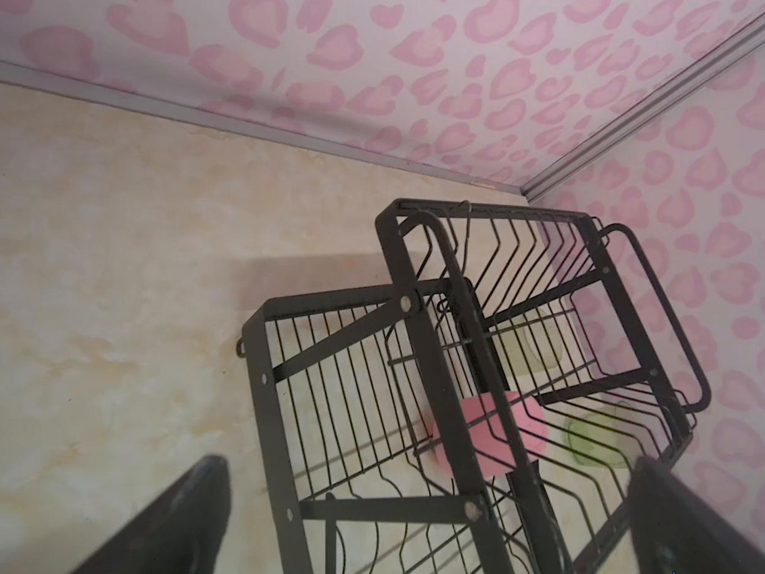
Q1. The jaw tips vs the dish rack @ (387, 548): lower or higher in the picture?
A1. In the picture, the jaw tips appear higher than the dish rack @ (387, 548).

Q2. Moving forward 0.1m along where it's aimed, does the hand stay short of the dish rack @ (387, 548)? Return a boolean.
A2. True

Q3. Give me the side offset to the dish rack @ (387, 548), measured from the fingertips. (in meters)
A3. Looks like 0.031m left.

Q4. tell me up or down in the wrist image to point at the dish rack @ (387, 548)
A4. Direction: down.

